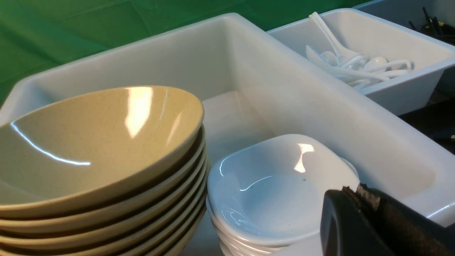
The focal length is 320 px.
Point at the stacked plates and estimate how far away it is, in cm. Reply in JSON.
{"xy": [273, 184], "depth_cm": 31.3}
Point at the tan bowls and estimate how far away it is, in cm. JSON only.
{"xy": [96, 142], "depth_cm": 38.8}
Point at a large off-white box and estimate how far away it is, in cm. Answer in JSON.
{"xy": [320, 113], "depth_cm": 36.4}
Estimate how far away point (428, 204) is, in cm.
21.1
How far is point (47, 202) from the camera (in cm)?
21.1
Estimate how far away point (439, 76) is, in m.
0.454
